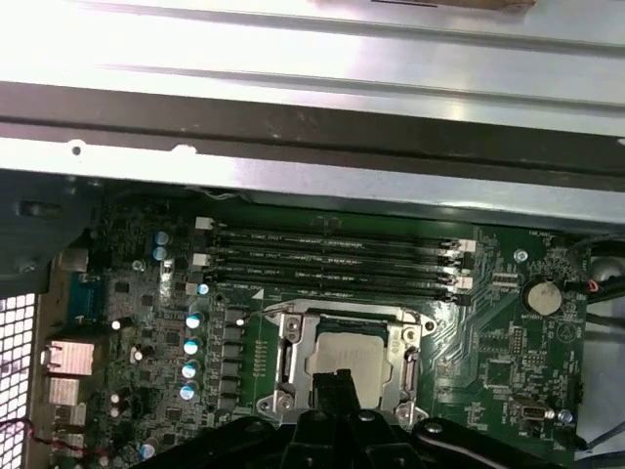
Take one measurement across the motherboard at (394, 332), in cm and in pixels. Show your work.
True span ~ 30.0 cm
Edge pixels: (67, 332), (583, 332)
Span in the image = 583 - 67 = 516 px
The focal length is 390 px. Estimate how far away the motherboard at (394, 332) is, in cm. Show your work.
Depth = focal length * true span / span in the image = 390 * 30.0 / 516 = 22.7 cm
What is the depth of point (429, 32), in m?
0.257
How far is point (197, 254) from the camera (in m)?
0.212
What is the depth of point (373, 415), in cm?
11.5
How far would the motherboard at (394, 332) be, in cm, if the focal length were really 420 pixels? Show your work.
Depth = focal length * true span / span in the image = 420 * 30.0 / 516 = 24.4 cm
